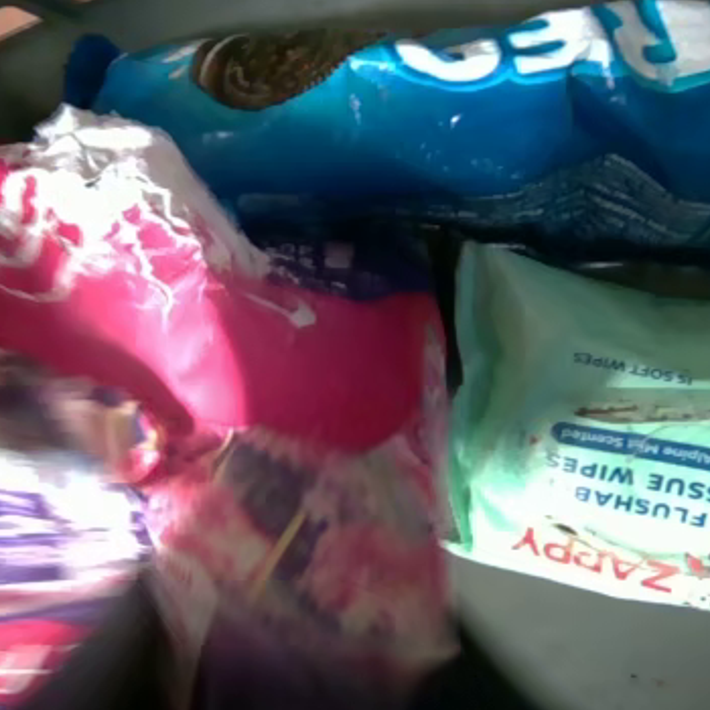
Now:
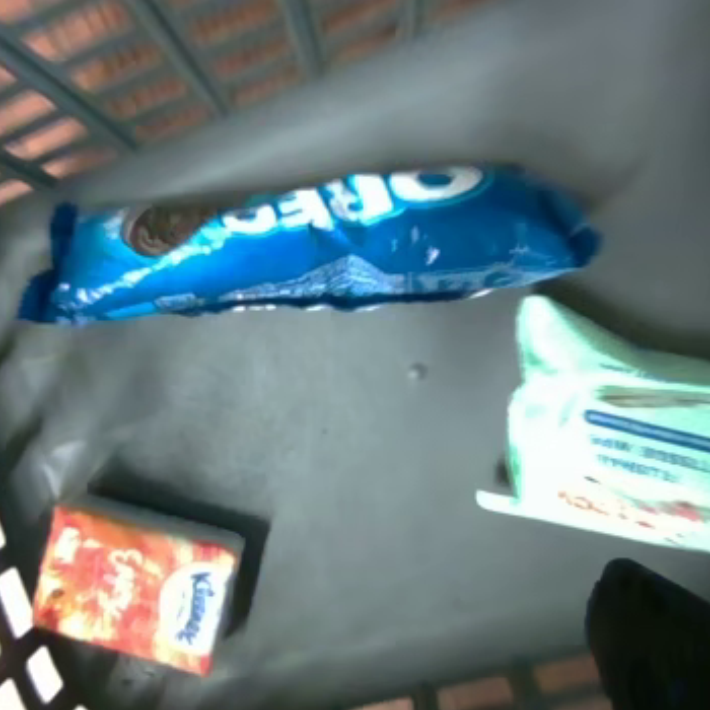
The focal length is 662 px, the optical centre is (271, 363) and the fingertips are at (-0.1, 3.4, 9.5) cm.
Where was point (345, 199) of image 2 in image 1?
[639, 37]
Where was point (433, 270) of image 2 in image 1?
out of view
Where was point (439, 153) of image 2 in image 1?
out of view
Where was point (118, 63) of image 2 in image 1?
out of view
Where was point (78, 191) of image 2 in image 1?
[115, 21]
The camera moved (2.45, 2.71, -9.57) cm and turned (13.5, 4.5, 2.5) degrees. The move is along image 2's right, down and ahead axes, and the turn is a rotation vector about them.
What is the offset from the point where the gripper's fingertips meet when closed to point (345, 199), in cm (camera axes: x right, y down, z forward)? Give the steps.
Same point in image 1: (639, 37)
Lens distortion: small
Without the rotation = (639, 37) rotated by (-13.5, -4.5, -2.5) degrees = (538, 209)
Disparity in x = 538 - 345 = 193 px
Pixels from centre = 538 - 271 = 267 px
Depth = (focal length * move right - pixels from centre * move ahead) / disparity = (662 * 2.45 - 267 * (-9.57)) / 193 = (1621.9 - (-2555.19)) / 193 = 4177.09 / 193 = 21.6 cm
Right of the camera = (x - centre x) * depth / focal length = (345 - 271) * 21.6 / 662 = 2.4 cm
Down from the camera = (y - centre y) * depth / focal length = (199 - 363) * 21.6 / 662 = -5.4 cm
Offset = (right, down, depth) - fingertips = (2.4, -5.4, 21.6) - (-0.1, 3.4, 9.5) = (2.5, -8.8, 12.1) cm
Between the fingers? no
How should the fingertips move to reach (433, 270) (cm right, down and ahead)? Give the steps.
Same point in image 1: out of view, so can't triangulate
Depth: about 22.0 cm
Right of the camera = (x - centre x) * depth / focal length = (433 - 271) * 22.0 / 662 = 5.4 cm
Down from the camera = (y - centre y) * depth / focal length = (270 - 363) * 22.0 / 662 = -3.1 cm
Offset = (right, down, depth) - fingertips = (5.4, -3.1, 22.0) - (-0.1, 3.4, 9.5) = (5.5, -6.5, 12.5) cm
Between the fingers? no
